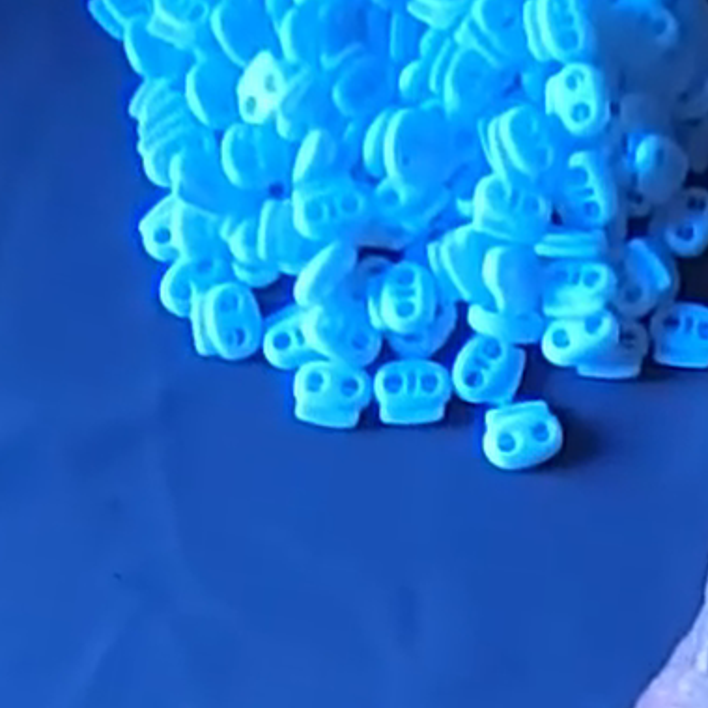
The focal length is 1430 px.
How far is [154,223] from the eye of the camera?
433 millimetres

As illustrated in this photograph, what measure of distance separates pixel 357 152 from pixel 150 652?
0.153m

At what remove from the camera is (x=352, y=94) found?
16.64 inches

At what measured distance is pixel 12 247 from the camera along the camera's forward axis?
1.449 feet

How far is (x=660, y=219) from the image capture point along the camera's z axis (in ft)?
1.373

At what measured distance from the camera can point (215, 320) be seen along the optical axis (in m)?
0.422

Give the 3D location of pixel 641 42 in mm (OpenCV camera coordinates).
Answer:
(85, -92, 419)

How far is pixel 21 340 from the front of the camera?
0.431m

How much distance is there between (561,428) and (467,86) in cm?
10.3

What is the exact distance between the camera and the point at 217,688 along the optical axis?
0.393m

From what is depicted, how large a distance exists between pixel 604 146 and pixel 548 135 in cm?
1.7

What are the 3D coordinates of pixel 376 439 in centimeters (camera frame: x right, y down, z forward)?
(0.7, 2.5, 41.0)

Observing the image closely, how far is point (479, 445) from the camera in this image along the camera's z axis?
0.405m

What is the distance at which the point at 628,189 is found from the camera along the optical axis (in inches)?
16.31

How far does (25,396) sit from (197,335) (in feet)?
0.173

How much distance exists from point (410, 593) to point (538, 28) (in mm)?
164

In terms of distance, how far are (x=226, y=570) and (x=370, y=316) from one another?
0.083m

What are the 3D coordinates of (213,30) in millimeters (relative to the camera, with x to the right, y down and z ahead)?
(-41, -95, 438)
